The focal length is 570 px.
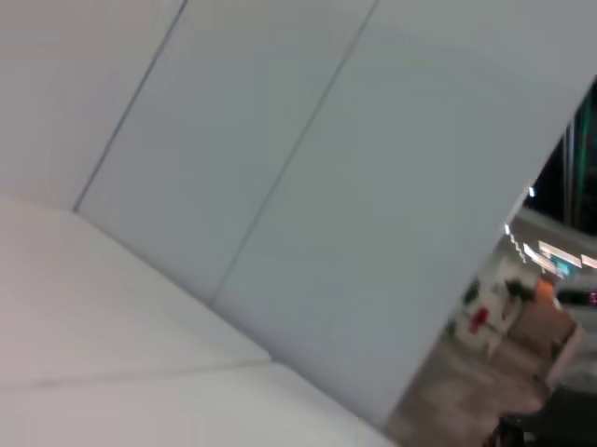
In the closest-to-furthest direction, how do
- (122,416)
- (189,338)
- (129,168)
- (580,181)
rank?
(122,416)
(189,338)
(129,168)
(580,181)

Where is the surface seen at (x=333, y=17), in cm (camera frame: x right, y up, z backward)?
(7.4, 37.3, -101.6)

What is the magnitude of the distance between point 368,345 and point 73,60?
72.9cm

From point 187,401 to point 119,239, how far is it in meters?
0.587

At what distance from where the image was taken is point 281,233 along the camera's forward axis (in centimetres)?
100.4

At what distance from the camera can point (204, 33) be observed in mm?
1118

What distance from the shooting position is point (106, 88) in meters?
1.106

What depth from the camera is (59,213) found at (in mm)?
1126

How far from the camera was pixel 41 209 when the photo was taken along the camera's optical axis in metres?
1.090

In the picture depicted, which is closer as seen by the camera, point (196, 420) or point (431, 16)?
point (196, 420)

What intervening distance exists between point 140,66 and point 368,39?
458mm

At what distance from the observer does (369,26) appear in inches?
38.80

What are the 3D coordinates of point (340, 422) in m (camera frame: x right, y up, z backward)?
(0.069, -0.284, -0.827)

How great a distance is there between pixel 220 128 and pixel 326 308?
0.399m

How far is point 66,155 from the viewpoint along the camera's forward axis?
1112 mm

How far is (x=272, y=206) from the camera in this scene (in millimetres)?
1018

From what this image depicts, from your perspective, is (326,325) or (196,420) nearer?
(196,420)

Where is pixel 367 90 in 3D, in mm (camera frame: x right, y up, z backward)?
(128, 232, -971)

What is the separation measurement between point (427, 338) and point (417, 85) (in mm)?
410

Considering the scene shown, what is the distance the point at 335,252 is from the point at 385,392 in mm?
237

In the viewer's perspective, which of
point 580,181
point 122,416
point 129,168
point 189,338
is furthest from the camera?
point 580,181

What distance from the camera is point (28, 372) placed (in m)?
0.527
